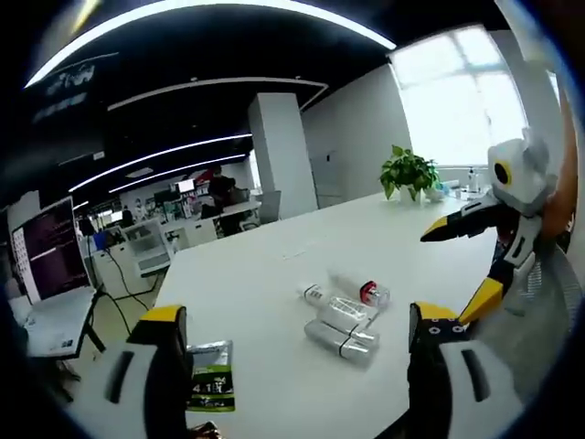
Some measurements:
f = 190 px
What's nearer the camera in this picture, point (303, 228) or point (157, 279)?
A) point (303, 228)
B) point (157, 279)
A
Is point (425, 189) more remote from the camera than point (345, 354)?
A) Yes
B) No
A
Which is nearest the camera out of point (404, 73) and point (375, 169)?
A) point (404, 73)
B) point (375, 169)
A
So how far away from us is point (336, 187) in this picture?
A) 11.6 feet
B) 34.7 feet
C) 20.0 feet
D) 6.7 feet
A
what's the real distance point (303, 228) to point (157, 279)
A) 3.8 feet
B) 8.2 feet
B
